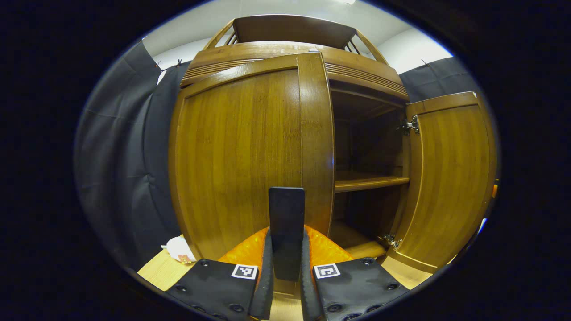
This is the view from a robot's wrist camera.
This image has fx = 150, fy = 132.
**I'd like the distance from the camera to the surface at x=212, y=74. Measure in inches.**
8.2 inches

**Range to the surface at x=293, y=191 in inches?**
4.5 inches

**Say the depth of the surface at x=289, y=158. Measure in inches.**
6.1 inches

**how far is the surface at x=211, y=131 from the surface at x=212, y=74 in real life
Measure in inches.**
6.5 inches

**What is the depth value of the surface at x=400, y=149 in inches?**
11.6 inches

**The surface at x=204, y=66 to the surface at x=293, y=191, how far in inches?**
13.4 inches

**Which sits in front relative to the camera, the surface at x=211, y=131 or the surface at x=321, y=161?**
the surface at x=321, y=161

